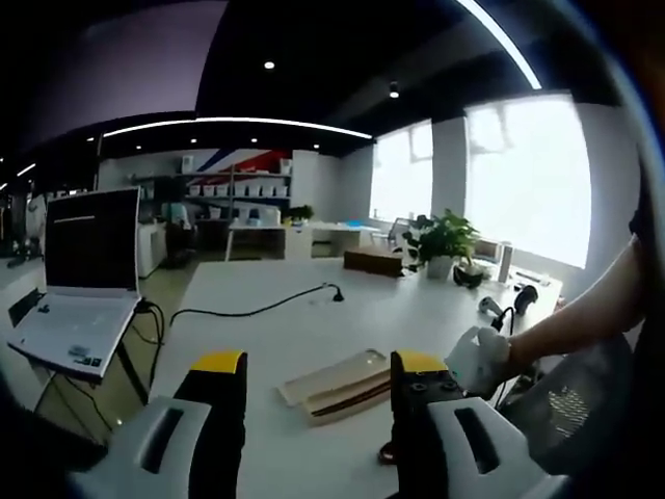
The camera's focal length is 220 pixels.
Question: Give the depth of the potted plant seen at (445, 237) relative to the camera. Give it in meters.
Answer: about 0.986 m

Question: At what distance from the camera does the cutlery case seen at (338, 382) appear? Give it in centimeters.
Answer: about 36.6 cm

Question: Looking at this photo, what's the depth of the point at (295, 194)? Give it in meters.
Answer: about 5.828 m

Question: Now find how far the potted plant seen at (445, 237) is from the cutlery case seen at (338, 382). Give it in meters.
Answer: about 0.905 m

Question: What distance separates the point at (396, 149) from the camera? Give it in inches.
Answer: about 153.1 in

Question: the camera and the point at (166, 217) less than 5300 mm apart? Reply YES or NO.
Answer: YES

